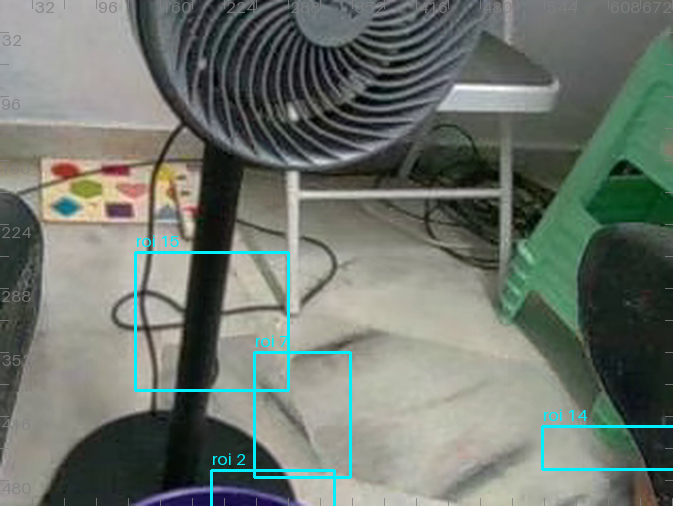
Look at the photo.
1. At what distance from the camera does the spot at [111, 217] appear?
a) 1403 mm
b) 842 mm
a
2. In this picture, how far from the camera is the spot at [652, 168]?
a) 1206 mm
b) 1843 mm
a
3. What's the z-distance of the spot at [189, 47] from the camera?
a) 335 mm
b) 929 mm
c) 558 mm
c
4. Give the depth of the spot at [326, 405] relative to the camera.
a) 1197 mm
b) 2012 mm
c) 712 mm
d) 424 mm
a
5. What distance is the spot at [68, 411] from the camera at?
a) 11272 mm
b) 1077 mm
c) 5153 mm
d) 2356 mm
b
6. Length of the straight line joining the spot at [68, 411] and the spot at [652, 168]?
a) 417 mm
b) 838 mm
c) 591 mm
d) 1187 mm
b
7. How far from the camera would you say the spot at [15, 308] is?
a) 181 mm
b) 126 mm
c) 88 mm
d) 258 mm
c
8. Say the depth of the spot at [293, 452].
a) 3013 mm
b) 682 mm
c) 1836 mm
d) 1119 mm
d
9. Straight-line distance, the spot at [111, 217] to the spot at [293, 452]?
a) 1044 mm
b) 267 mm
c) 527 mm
c
